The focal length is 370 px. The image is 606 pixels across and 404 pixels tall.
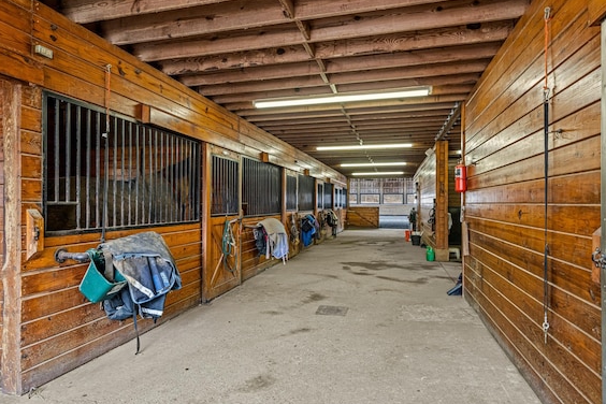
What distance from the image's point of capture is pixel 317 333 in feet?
11.0

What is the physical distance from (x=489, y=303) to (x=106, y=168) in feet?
11.8

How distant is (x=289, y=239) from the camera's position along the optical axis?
8.09 meters

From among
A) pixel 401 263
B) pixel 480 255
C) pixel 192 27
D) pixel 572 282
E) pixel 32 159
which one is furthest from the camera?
pixel 401 263

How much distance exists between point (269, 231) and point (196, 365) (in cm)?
326

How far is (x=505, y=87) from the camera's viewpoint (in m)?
3.05

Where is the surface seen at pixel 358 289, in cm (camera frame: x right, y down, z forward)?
(77, 122, 512)

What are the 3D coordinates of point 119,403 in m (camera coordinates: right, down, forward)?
(-1.10, 1.20, 2.14)

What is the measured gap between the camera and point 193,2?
2536 millimetres

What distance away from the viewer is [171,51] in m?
3.36

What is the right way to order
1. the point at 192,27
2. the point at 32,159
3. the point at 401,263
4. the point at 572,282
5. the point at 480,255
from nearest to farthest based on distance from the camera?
the point at 572,282 → the point at 32,159 → the point at 192,27 → the point at 480,255 → the point at 401,263

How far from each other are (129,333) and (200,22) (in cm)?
273

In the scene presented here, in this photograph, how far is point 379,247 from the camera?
10.1 meters

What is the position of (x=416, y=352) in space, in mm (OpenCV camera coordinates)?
(898, 1201, 2926)

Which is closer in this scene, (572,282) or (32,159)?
(572,282)

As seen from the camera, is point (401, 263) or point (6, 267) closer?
point (6, 267)

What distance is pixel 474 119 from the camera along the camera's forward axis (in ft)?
13.8

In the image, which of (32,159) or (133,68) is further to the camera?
(133,68)

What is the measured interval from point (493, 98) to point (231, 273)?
381cm

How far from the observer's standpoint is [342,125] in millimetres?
6447

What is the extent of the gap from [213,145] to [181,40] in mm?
1546

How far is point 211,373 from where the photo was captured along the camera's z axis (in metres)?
2.54
